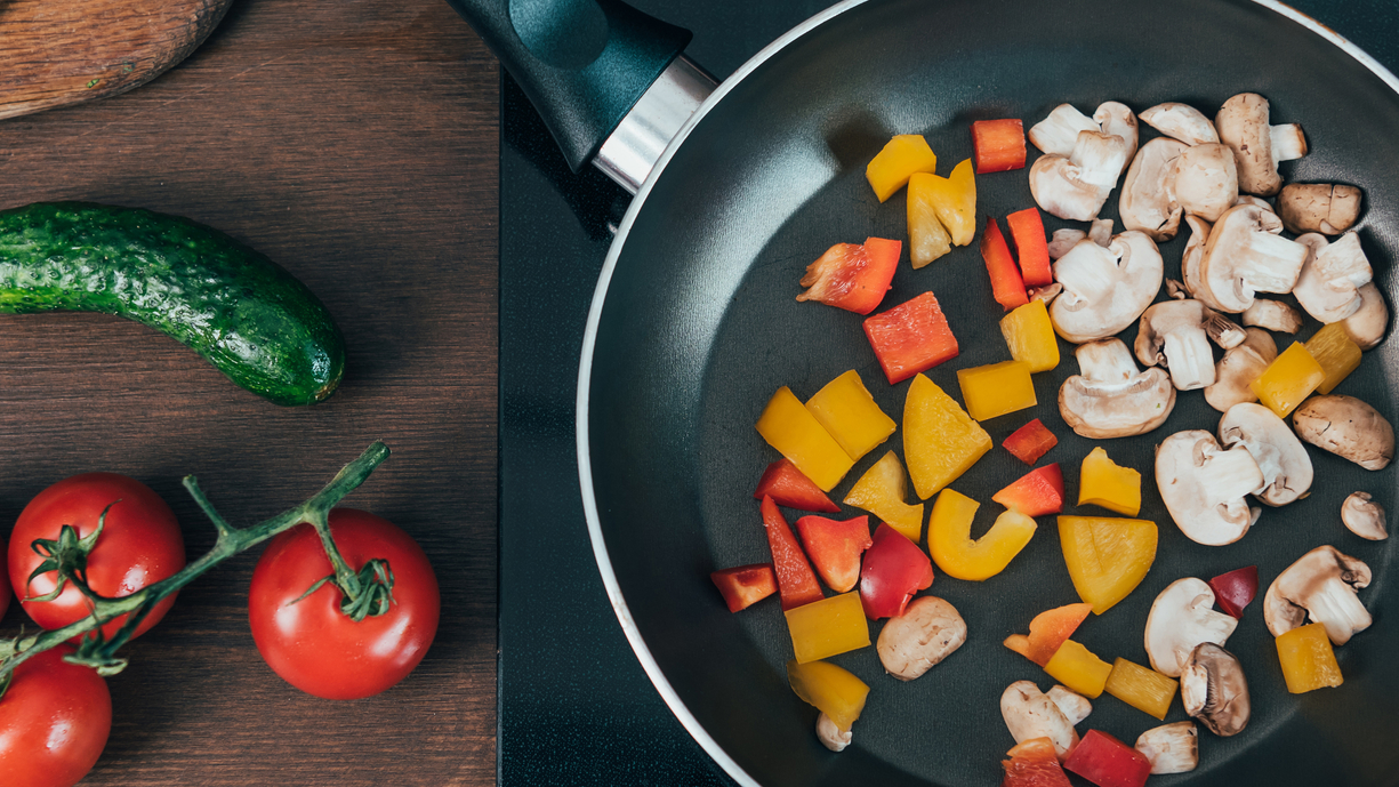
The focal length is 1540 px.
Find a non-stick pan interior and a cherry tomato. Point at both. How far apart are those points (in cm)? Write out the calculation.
Non-stick pan interior: at (950, 727), depth ≈ 43.2 cm
Cherry tomato: at (320, 615), depth ≈ 41.1 cm
Difference across the image ≈ 17.6 cm
Depth difference = 43.2 - 41.1 = 2.1 cm
Total distance = √(difference across the image² + depth difference²) = √(17.6² + 2.1²) = 17.7 cm
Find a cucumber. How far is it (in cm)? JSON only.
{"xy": [155, 290], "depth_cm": 42.3}
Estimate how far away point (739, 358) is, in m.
0.455
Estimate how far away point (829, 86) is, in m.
0.448
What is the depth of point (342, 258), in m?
0.459
